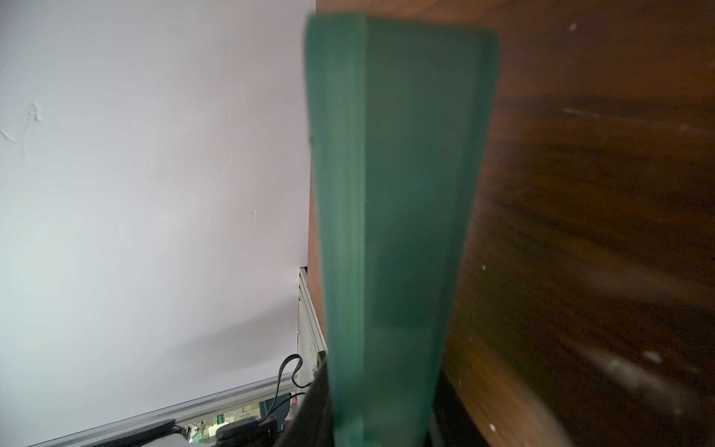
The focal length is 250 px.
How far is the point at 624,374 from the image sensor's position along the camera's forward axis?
0.07 m

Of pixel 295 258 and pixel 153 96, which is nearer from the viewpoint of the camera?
pixel 153 96

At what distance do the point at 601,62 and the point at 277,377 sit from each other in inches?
28.71

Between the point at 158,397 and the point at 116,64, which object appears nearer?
the point at 116,64

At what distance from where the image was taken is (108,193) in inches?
15.07

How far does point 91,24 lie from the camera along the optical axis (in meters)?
0.31

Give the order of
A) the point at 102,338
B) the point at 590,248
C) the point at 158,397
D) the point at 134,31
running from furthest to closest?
the point at 158,397
the point at 102,338
the point at 134,31
the point at 590,248

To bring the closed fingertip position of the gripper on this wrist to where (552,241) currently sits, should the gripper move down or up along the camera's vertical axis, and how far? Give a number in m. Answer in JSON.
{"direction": "up", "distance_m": 0.046}

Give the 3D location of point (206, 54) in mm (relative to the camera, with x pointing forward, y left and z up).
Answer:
(363, 239, 232)

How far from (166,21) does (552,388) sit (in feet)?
1.71

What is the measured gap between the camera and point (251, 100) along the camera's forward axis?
1.329 ft

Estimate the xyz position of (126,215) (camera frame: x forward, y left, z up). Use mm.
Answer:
(403, 395, 15)

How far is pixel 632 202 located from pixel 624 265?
15mm

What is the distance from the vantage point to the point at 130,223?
0.41 metres

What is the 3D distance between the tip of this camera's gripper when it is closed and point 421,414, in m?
0.04

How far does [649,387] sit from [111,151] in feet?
1.83

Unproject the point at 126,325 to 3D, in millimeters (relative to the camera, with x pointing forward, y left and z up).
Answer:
(469, 461, -176)

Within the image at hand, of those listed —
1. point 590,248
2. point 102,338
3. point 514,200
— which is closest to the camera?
point 590,248

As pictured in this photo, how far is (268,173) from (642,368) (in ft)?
1.60

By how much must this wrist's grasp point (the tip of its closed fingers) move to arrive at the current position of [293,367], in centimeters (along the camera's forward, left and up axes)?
(55.8, 20.2, -29.7)

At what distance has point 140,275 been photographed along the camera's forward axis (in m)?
0.45

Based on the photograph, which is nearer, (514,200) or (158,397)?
(514,200)

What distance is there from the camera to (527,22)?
8.5cm

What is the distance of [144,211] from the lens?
40.9 cm

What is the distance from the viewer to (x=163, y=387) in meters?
0.55

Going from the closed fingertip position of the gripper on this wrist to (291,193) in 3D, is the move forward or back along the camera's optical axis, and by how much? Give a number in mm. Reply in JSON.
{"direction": "forward", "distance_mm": 393}

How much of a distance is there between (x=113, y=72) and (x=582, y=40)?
1.656 ft
